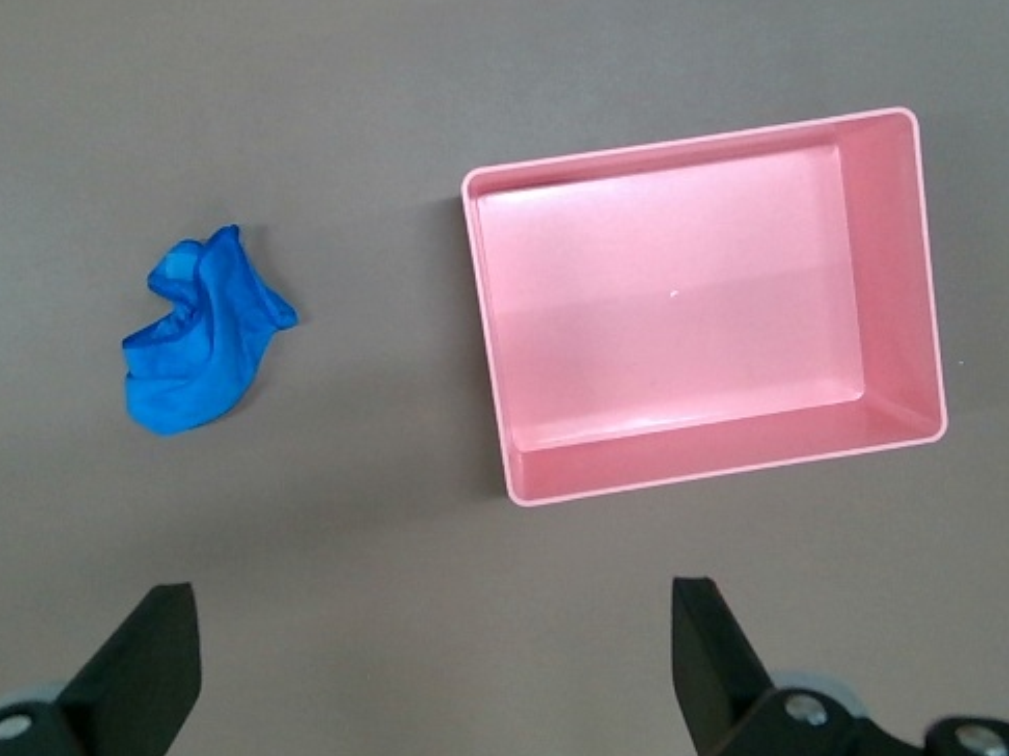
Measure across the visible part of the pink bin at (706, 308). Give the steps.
Physical size ~ 33.2 cm
Edges: (486, 339), (932, 275)
Apparent size = sqrt((932 - 486)**2 + (339 - 275)**2) = 451 px
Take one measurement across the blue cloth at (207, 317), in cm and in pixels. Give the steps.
Physical size ~ 15.4 cm
Edges: (133, 418), (248, 263)
Apparent size = sqrt((248 - 133)**2 + (418 - 263)**2) = 193 px
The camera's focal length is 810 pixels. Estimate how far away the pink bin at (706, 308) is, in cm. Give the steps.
Distance = focal length * physical size / apparent size = 810 * 33.2 / 451 = 59.6 cm
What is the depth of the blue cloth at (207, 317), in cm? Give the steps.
Distance = focal length * physical size / apparent size = 810 * 15.4 / 193 = 64.6 cm
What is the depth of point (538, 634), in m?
0.679
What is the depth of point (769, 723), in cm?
10.2
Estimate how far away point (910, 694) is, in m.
0.692
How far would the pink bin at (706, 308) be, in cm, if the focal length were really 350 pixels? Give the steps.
Distance = focal length * physical size / apparent size = 350 * 33.2 / 451 = 25.8 cm
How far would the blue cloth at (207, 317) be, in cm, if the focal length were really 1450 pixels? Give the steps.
Distance = focal length * physical size / apparent size = 1450 * 15.4 / 193 = 115.7 cm
